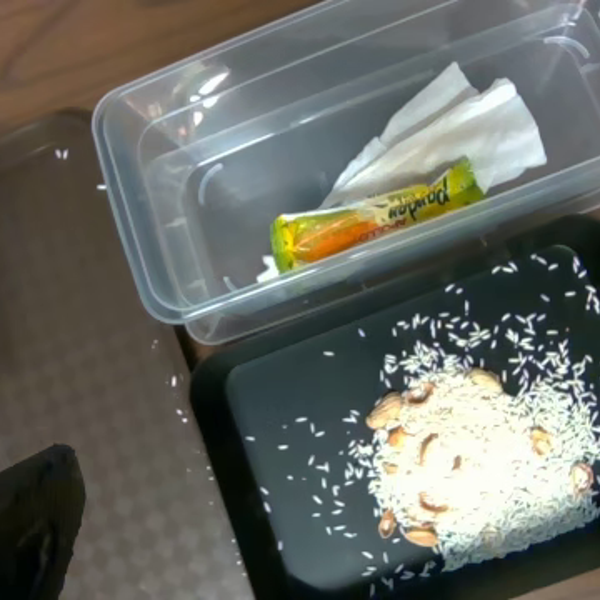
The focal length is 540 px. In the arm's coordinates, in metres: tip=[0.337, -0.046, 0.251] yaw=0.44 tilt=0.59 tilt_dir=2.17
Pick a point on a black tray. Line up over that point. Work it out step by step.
Black tray: at (297, 372)
Spot straight below the gripper: (385, 414)
Gap right in the picture ≈ -0.057 m
Gap up in the picture ≈ 0.027 m
Picture right, in the arm's axes = (cos(yaw), sin(yaw)) = (cos(0.44), sin(0.44)) = (0.905, 0.426)
Picture up, in the arm's axes = (-sin(yaw), cos(yaw)) = (-0.426, 0.905)
Move = gap right × picture right + gap up × picture up = -0.057 × (0.905, 0.426) + 0.027 × (-0.426, 0.905) = (-0.063, 0.000) m
Goal = tip + move = (0.337, -0.046) + (-0.063, 0.000) = (0.274, -0.046) m
Distance to move = √((-0.063)² + 0.000²) = 0.063 m
Lined up already (within 0.02 m)? 0.063 ≥ 0.02, so no
